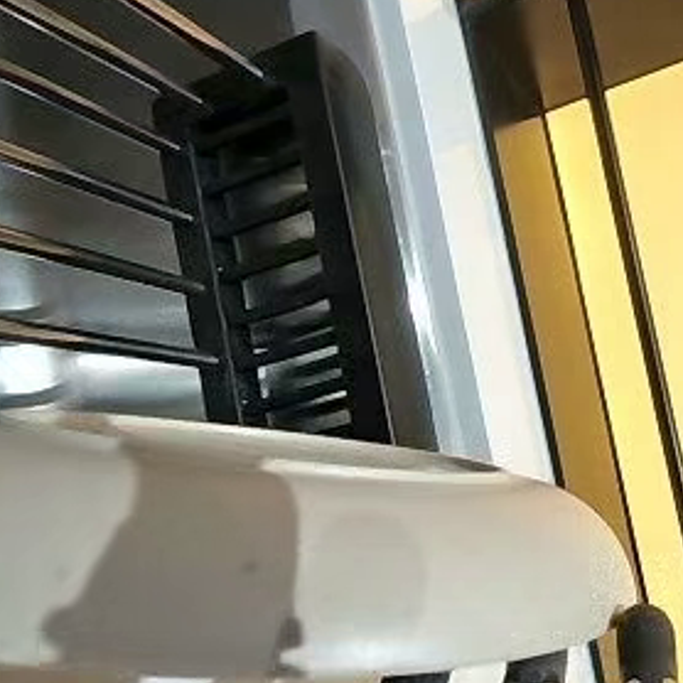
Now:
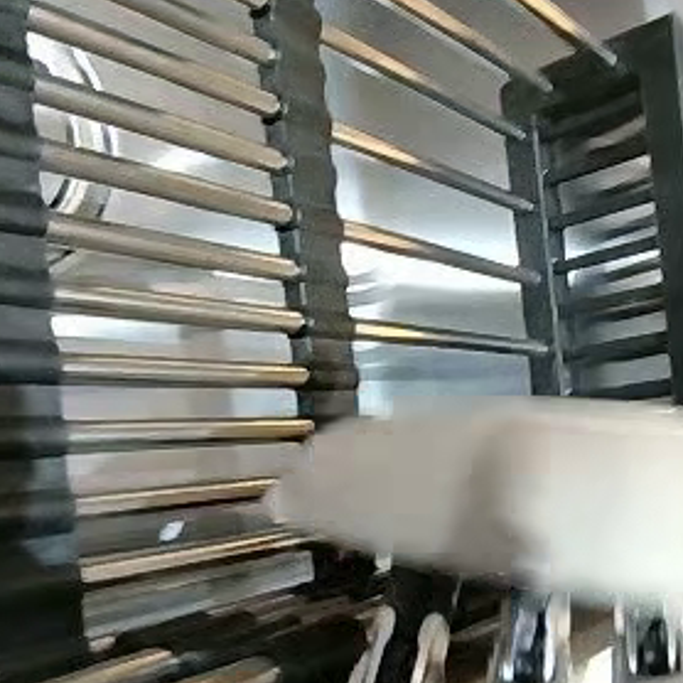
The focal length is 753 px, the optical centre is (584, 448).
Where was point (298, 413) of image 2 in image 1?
out of view
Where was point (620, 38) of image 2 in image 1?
[265, 54]
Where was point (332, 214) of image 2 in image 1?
out of view
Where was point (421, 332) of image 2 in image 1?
[37, 328]
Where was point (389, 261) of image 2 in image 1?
out of view
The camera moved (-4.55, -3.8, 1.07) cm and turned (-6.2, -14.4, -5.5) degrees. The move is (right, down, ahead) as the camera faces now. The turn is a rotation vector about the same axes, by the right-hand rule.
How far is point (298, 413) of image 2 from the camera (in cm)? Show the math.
Same point in image 1: out of view, so can't triangulate
Depth by eye ~ 21.0 cm
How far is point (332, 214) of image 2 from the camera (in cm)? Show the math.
Same point in image 1: out of view, so can't triangulate
Depth by eye ~ 22.4 cm
